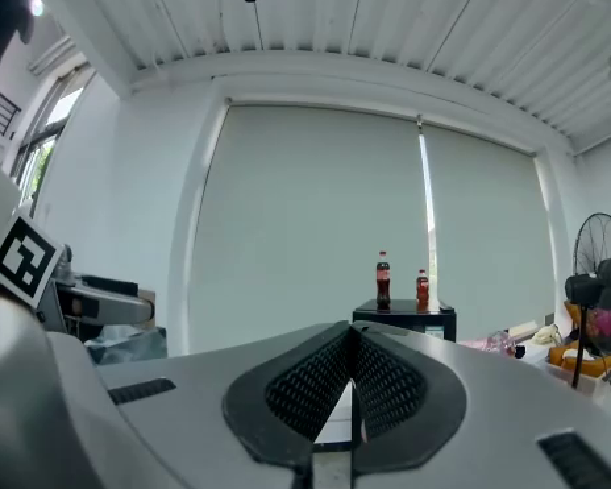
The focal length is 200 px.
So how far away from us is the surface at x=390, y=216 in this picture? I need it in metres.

about 1.29 m

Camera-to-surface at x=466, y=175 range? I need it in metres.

about 1.27 m

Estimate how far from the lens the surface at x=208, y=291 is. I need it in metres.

about 1.31 m

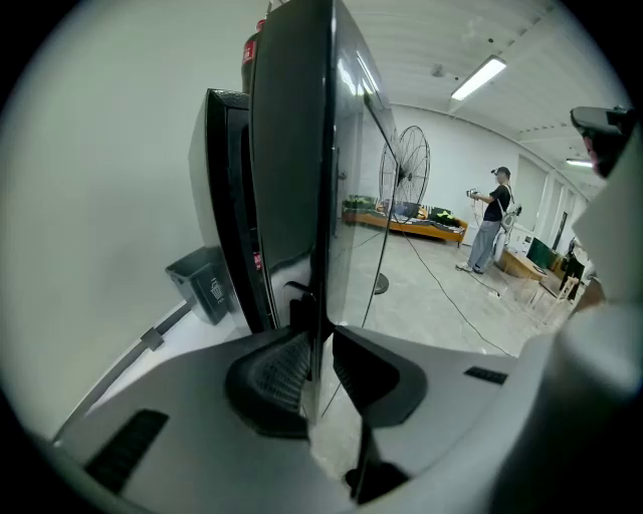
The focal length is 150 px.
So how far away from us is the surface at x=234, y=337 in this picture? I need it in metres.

about 0.52 m

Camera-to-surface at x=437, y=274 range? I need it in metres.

about 1.56 m

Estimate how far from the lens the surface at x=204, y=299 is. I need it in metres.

about 0.48 m

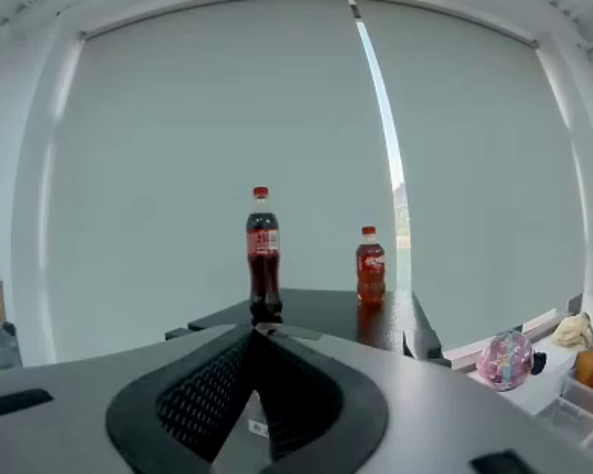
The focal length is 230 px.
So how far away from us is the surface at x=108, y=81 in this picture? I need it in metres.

about 0.77 m

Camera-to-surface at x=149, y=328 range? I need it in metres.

about 0.83 m

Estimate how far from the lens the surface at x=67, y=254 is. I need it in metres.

about 0.78 m

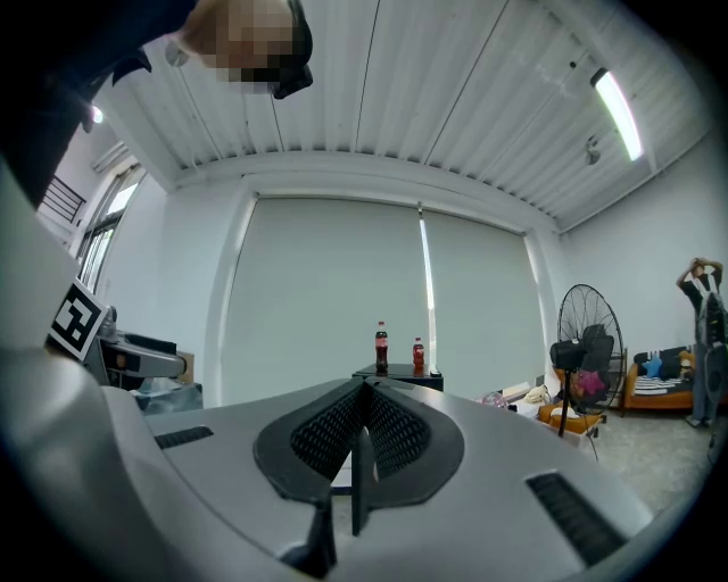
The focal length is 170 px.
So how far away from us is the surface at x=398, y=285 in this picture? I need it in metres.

about 1.41 m

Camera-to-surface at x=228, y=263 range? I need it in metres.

about 1.15 m

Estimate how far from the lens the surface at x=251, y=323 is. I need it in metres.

about 1.16 m

